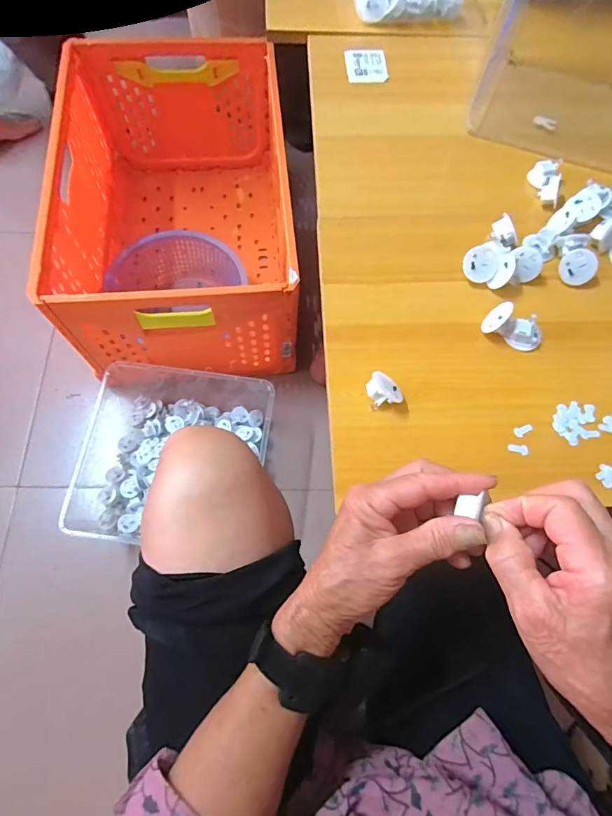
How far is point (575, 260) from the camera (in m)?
0.417
